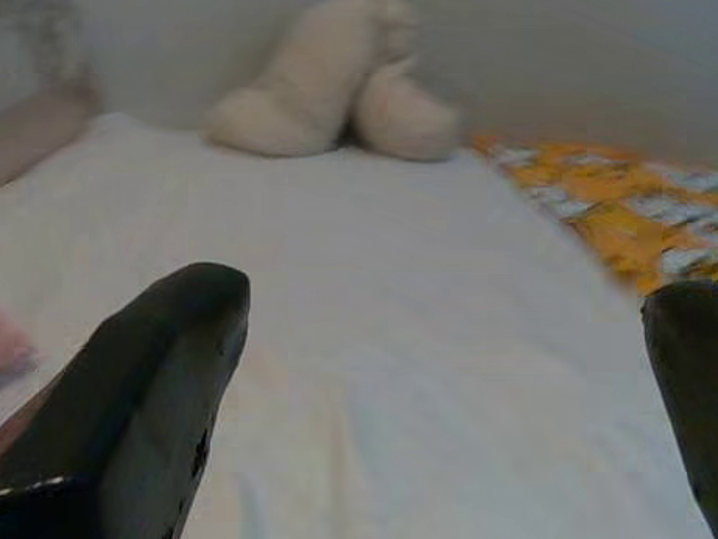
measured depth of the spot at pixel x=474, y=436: 46.4 centimeters
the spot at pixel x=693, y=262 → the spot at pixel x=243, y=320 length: 82.6 centimeters
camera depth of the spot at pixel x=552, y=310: 65.8 centimeters
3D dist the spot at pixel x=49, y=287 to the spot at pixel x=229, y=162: 46.5 centimeters
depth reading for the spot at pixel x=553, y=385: 53.0 centimeters
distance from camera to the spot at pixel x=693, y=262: 79.3 centimeters
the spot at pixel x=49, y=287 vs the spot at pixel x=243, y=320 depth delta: 50.0 centimeters
